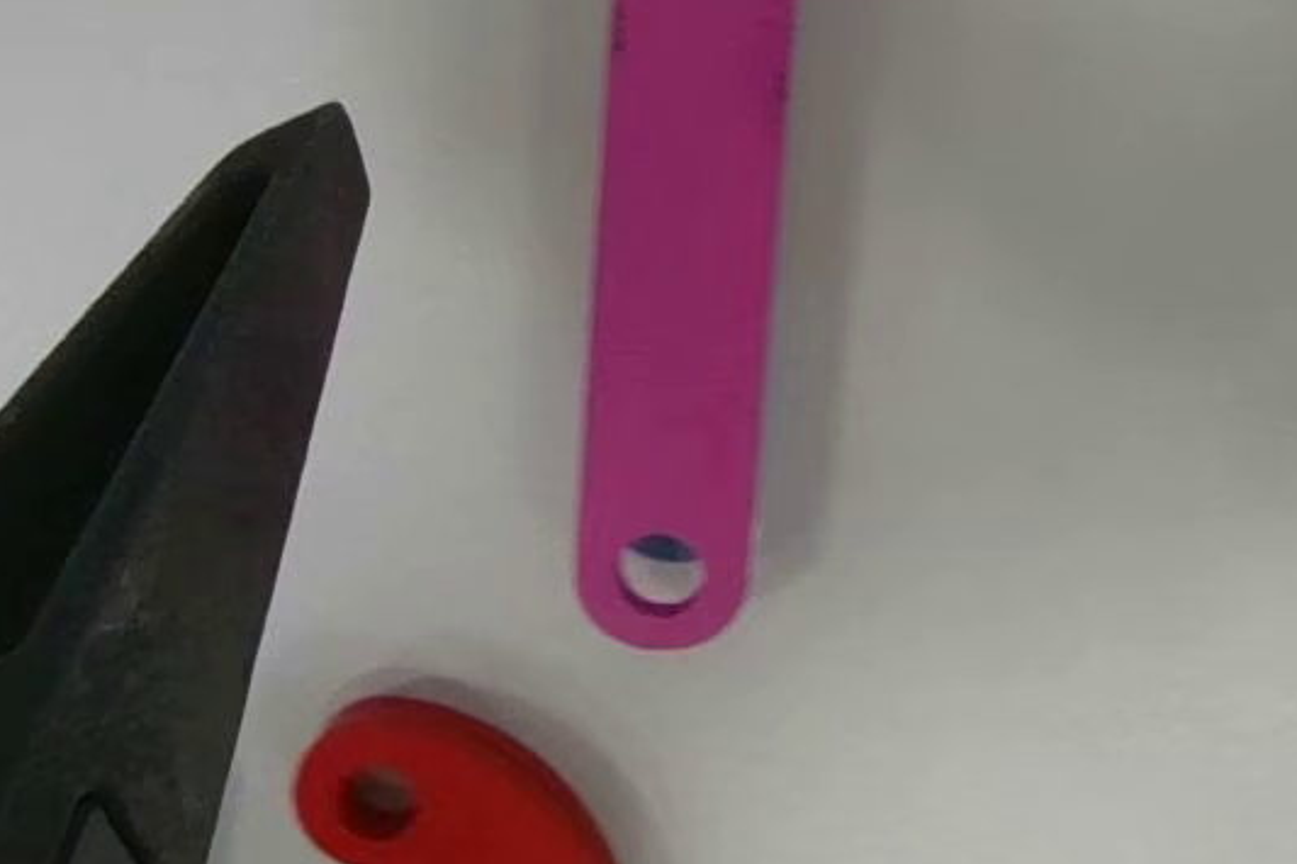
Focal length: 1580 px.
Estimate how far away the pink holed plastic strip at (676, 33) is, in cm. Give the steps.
Actual size ≈ 1.9 cm
Edge pixels: (611, 29), (791, 42)
Apparent size = √((791 - 611)² + (42 - 29)²) = 180 px
Depth = focal length · actual size / apparent size = 1580 · 1.9 / 180 = 16.7 cm
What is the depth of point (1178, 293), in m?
0.184
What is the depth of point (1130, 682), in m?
0.191
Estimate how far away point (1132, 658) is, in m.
0.190
